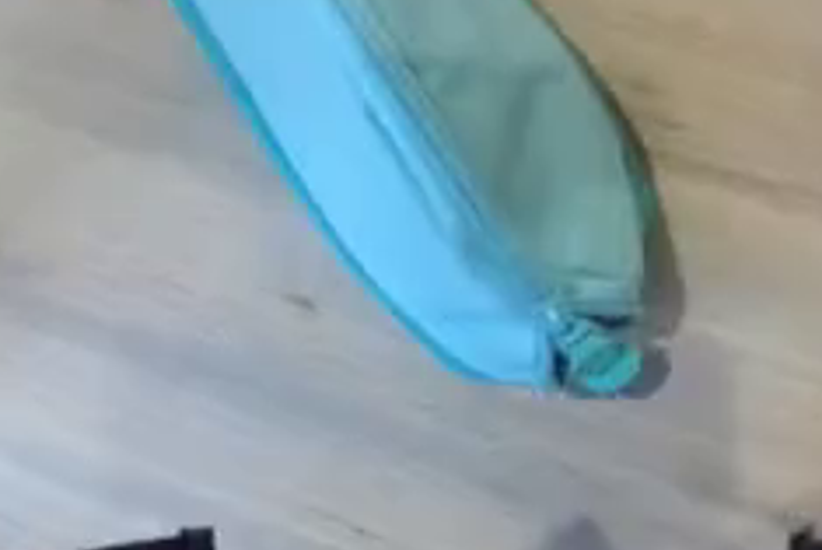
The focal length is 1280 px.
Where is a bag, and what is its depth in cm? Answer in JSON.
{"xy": [390, 96], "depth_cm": 32.2}
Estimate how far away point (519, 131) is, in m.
0.339
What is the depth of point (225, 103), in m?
0.421
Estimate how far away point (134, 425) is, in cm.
42.9
